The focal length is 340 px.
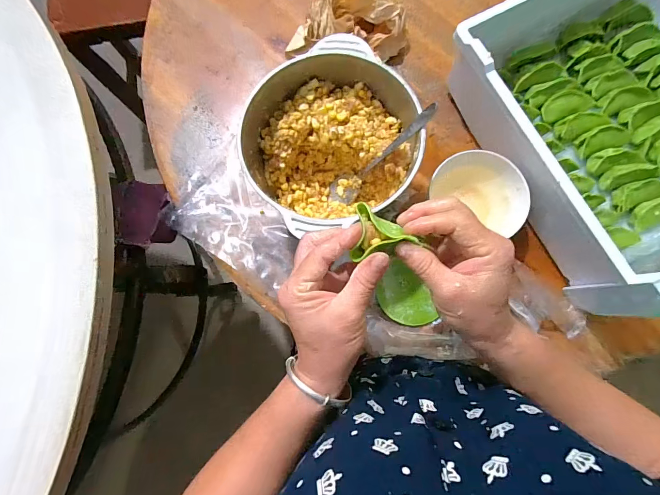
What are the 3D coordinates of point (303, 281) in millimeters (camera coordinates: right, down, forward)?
(-20, 25, 253)

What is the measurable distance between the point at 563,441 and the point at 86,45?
3.661ft

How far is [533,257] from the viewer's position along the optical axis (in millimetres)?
438

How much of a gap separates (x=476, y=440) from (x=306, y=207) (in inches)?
11.79

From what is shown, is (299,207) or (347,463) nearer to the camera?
(347,463)

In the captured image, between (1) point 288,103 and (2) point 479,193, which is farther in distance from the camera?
(2) point 479,193

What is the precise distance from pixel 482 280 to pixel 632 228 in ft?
1.078

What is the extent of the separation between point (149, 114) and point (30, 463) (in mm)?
437

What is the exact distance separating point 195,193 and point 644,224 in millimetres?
578

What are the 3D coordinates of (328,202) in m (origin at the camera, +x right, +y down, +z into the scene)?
(-0.002, -0.058, 0.437)

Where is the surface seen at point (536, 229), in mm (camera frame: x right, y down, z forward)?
(270, -23, 446)

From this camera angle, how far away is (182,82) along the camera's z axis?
51.0 centimetres

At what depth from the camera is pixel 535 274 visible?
43.6 cm

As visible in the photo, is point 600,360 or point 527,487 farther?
point 600,360

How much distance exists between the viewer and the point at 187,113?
19.69 inches

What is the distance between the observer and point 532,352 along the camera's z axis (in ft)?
0.873

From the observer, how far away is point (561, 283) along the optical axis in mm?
435

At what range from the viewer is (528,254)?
435mm

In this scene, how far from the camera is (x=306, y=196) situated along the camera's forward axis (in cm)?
43.6

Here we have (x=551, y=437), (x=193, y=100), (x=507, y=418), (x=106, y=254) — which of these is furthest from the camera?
(x=193, y=100)

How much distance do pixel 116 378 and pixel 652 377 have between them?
137.4cm

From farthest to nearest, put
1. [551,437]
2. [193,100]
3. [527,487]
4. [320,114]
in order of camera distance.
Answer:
[193,100] > [320,114] > [551,437] > [527,487]

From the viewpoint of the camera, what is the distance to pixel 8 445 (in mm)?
261
